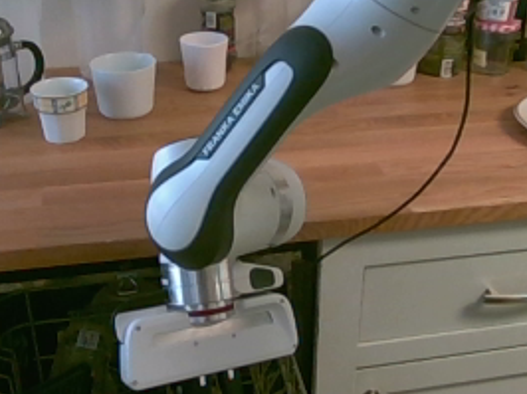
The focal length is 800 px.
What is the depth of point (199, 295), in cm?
83.8
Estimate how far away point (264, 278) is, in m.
0.88
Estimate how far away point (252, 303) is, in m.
0.87
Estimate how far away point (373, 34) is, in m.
0.68
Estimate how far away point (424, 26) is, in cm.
67.9
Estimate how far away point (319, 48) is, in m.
0.67
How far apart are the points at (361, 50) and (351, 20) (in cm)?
2.7
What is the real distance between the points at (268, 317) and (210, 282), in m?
0.09
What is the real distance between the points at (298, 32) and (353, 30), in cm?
4.7
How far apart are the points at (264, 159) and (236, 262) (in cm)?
20.0
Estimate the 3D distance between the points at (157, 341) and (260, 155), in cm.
26.7
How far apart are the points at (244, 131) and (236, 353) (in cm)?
29.4
